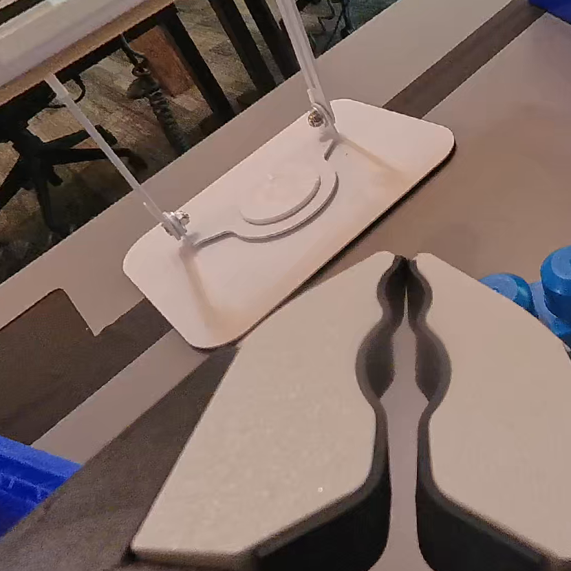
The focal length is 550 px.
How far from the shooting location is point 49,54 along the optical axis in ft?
0.935

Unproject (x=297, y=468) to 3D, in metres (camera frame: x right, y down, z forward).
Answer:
(0.002, 0.024, 0.074)

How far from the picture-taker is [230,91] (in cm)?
252.6

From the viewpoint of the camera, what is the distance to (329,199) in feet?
1.258

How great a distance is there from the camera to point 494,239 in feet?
0.972

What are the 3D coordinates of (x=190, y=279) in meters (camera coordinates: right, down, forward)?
(-0.057, -0.003, 0.396)

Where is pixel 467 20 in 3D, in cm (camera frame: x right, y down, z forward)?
(16.9, -24.2, 48.9)

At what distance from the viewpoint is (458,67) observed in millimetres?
440

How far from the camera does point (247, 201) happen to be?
416 millimetres

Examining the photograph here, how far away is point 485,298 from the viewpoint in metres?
0.102

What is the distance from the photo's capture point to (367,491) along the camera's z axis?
0.227 ft

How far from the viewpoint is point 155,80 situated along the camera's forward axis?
2.877 metres
